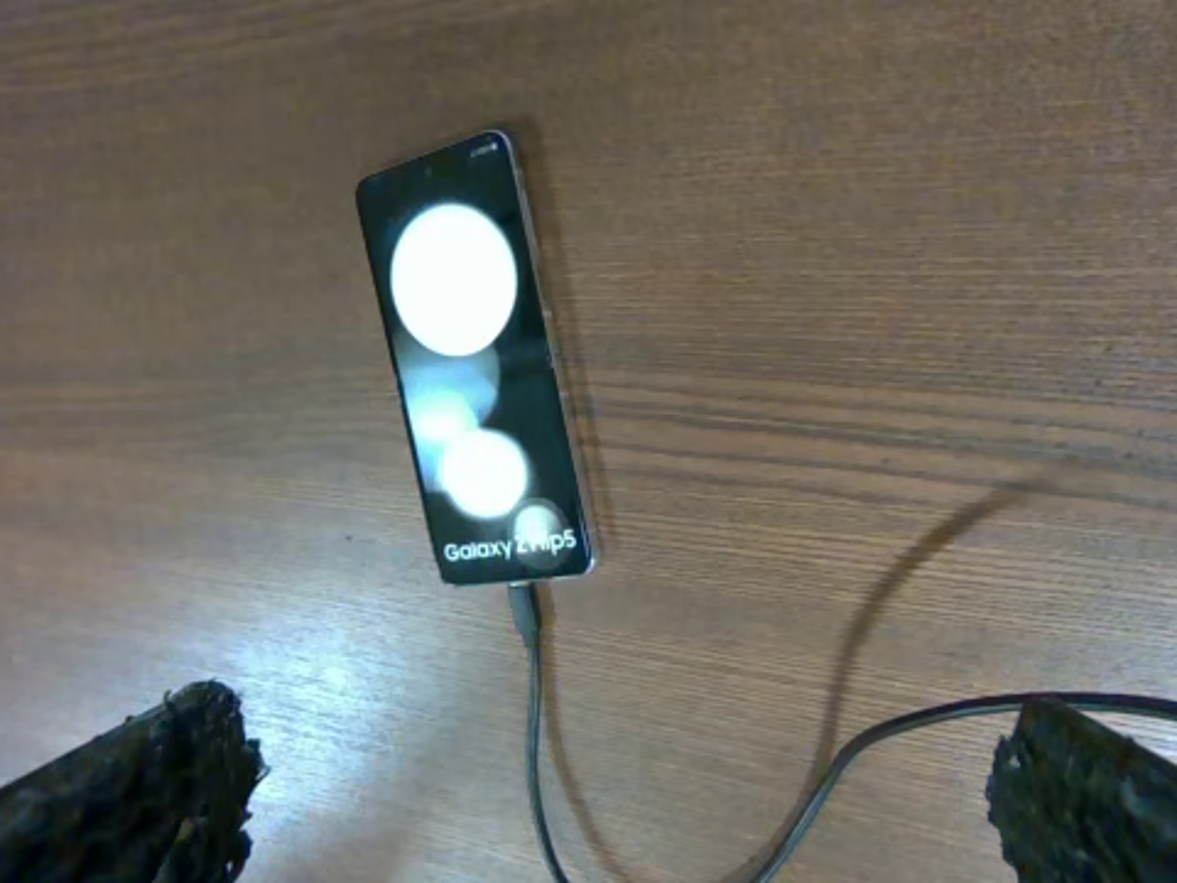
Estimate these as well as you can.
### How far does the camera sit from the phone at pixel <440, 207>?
Maybe 298 millimetres.

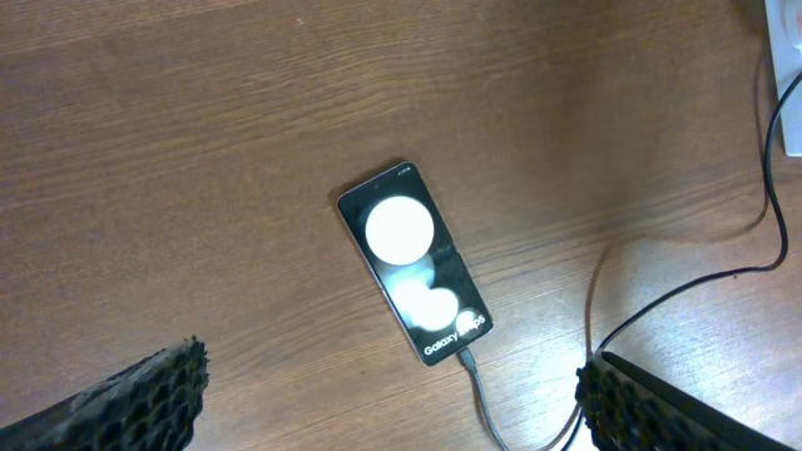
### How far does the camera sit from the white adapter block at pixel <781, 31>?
Maybe 376 millimetres.

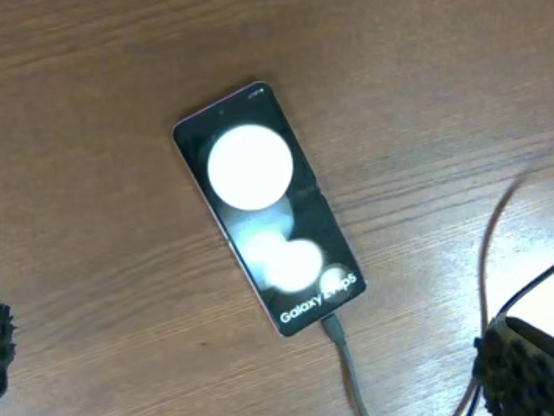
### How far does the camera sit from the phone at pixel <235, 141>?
Maybe 328 millimetres.

